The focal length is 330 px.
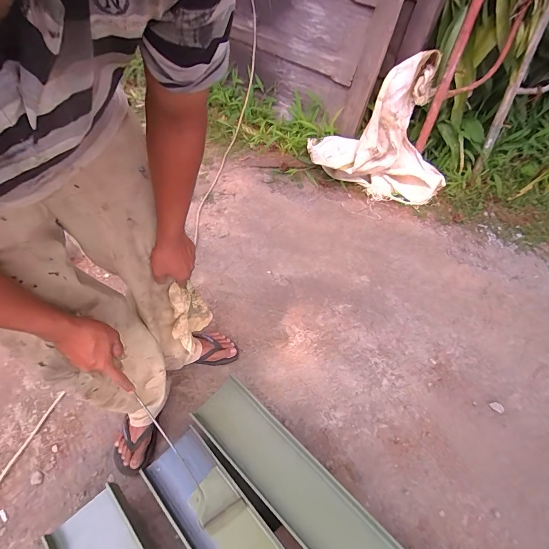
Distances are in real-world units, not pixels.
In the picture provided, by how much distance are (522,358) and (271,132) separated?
61.31 inches

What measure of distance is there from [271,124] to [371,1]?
2.306 feet

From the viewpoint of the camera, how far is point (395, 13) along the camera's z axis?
1.325 meters

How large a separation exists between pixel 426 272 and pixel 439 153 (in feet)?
2.310

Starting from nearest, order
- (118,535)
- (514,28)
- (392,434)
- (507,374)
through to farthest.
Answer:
1. (118,535)
2. (392,434)
3. (507,374)
4. (514,28)

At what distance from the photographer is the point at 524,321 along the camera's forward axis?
48.69 inches

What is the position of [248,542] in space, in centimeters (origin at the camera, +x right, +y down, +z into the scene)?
(-5.9, 60.0, 73.8)

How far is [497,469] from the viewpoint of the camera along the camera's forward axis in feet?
3.120

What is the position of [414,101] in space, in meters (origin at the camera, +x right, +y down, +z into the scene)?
(0.651, -0.801, 1.527)

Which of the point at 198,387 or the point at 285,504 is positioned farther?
the point at 198,387

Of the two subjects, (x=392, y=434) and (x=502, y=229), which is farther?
(x=502, y=229)

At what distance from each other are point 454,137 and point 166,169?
1599 mm

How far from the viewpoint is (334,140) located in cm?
151.9

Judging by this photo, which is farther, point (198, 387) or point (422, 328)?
point (422, 328)

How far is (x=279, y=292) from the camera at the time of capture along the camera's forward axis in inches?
49.91

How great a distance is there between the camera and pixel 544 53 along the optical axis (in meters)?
1.510

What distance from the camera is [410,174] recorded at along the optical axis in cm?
160.3

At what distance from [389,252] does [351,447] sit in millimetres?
790

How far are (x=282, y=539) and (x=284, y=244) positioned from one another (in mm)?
989

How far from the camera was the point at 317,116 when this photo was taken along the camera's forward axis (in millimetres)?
1733

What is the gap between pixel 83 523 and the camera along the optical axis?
2.517 ft

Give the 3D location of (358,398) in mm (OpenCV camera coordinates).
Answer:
(265, 390, 1038)

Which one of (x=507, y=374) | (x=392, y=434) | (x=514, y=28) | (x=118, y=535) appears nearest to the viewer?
(x=118, y=535)
